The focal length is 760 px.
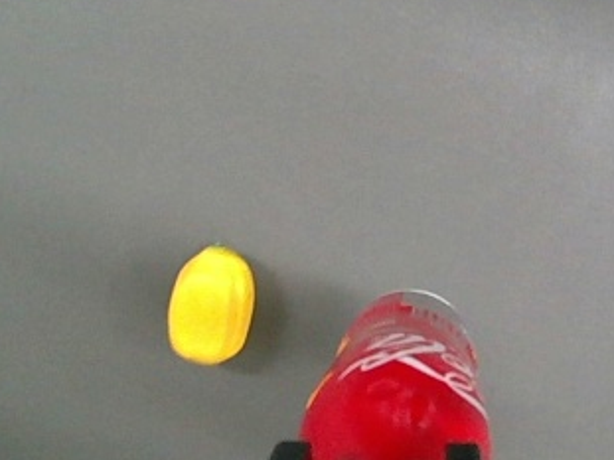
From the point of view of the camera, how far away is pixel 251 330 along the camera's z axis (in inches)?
21.51

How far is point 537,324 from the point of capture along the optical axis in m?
0.508

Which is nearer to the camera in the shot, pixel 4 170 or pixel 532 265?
pixel 532 265

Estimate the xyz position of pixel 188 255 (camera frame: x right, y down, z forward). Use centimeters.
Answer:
(-8.1, 1.8, 54.8)

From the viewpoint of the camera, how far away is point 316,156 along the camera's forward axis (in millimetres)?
522

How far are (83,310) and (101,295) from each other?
0.018m

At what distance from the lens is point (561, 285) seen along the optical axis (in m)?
0.501

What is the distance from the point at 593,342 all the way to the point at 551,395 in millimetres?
47

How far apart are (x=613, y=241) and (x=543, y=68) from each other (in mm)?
126

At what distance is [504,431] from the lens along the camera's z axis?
522mm

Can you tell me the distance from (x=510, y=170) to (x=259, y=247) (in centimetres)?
18.0

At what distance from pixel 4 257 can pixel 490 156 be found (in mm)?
350

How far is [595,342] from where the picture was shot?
502mm

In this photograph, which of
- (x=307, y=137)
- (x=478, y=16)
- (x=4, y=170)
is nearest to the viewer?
(x=478, y=16)

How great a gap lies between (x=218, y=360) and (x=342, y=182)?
0.145 metres

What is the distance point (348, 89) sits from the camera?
513 millimetres

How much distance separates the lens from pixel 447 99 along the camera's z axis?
0.501m

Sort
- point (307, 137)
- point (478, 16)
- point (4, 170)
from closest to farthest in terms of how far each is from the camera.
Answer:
point (478, 16), point (307, 137), point (4, 170)

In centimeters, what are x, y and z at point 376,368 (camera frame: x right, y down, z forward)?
(1.7, 3.4, 18.9)

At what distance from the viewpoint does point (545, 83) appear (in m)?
0.487

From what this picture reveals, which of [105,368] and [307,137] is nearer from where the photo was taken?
[307,137]

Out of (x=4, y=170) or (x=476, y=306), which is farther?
(x=4, y=170)

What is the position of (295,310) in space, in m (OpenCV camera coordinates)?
(-0.007, 0.056, 0.539)
